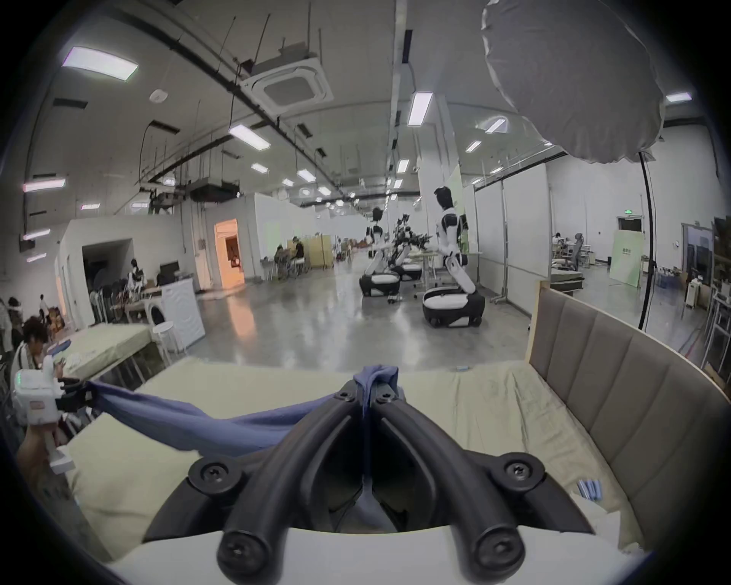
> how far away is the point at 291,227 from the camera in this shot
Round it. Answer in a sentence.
I'd say 7.8 m.
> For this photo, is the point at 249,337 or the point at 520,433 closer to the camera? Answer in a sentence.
It's the point at 520,433.
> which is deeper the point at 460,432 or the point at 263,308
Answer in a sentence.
The point at 263,308 is the farther one.
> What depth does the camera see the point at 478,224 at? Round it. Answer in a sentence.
The point at 478,224 sits about 3.5 m away.
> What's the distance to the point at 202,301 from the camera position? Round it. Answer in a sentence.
It's 4.8 m away.
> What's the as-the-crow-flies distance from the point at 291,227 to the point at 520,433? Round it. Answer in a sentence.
That's roughly 8.6 m.
